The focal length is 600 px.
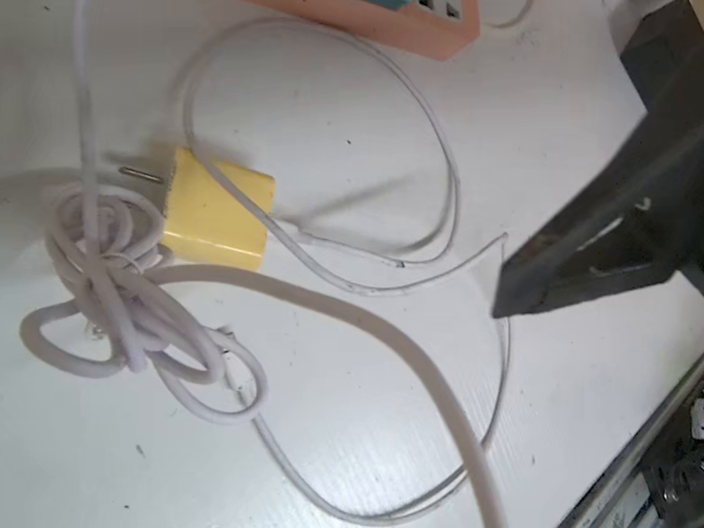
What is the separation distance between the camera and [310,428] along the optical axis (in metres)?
0.309

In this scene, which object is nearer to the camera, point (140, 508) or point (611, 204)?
point (611, 204)

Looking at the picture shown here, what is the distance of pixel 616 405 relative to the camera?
0.427 m

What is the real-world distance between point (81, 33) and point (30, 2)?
18 mm

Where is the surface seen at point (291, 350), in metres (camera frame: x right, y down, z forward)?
(-0.026, 0.041, 0.311)

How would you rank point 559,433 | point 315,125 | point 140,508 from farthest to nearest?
point 559,433, point 315,125, point 140,508

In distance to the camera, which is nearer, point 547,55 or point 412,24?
point 412,24

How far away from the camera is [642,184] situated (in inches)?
5.41

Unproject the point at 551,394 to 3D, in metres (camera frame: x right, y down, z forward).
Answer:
(0.139, 0.086, 0.395)

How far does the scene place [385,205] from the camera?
0.349 meters

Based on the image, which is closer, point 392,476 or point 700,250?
point 700,250

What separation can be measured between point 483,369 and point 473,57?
0.637ft

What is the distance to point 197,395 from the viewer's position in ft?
0.941

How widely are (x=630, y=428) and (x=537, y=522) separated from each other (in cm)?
12.2

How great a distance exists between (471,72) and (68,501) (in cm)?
30.7

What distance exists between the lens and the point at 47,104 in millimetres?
278

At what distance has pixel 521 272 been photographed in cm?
14.6

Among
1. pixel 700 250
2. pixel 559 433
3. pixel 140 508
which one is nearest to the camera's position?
pixel 700 250

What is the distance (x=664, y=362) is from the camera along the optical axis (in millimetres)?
468

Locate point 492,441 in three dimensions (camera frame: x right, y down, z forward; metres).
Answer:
(0.089, 0.104, 0.362)

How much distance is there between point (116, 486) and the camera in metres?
0.268

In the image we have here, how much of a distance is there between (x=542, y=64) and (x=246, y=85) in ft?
0.753

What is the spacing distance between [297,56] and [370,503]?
222 mm
